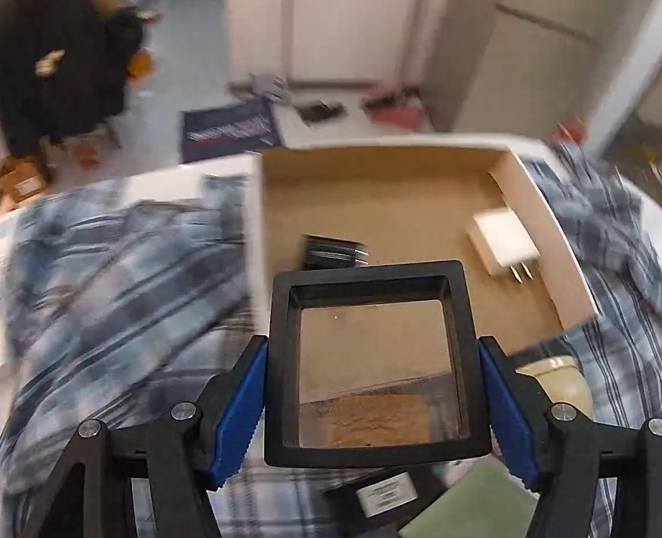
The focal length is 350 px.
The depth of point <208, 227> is 26.8 cm.
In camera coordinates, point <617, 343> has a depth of 23.4 cm.
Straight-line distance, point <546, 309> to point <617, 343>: 8.5 cm.
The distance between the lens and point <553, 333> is 24.3 cm.
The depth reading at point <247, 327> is 23.6 cm.
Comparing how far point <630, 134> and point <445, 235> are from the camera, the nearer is point <445, 235>.
